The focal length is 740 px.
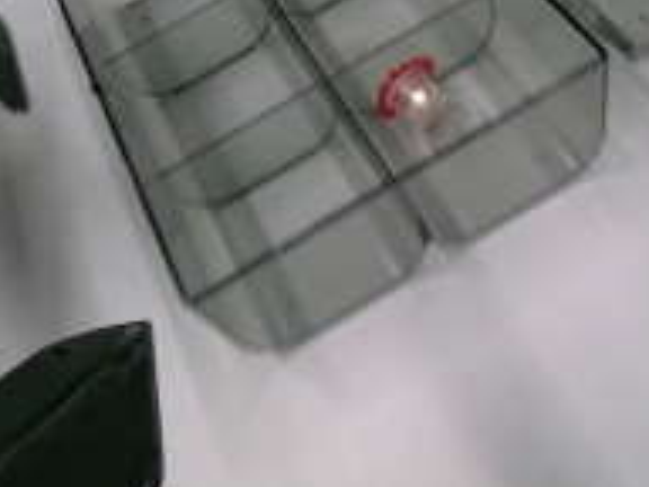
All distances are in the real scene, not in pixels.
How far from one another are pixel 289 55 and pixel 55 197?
10.0 cm

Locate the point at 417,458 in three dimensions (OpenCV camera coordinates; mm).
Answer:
(25, 58, 193)

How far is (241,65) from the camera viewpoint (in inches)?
11.38

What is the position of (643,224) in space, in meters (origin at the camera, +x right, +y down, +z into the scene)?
(0.093, -0.006, 0.203)

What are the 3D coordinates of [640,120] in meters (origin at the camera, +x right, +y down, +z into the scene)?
(0.099, -0.039, 0.221)

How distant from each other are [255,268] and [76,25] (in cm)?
12.3

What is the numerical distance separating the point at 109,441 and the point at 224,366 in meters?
0.151

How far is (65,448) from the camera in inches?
2.78

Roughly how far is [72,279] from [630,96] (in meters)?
0.196

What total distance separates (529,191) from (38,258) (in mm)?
173

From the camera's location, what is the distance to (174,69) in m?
0.284

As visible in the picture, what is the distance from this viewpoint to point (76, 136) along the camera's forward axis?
0.302 metres

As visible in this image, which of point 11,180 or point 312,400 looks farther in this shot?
point 11,180

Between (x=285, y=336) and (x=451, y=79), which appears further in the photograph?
(x=451, y=79)

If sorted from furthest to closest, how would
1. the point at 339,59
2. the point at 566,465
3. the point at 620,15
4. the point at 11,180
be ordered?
the point at 11,180 > the point at 339,59 > the point at 620,15 > the point at 566,465

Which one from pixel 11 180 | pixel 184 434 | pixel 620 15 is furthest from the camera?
pixel 11 180

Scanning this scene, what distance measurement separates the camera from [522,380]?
0.193 metres

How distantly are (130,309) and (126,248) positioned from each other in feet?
0.081

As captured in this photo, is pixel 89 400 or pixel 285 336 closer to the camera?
pixel 89 400

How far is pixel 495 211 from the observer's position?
213mm

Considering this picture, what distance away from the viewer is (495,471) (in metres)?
0.184

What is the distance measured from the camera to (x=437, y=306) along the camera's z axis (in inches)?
8.40

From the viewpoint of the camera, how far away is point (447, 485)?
0.612 feet
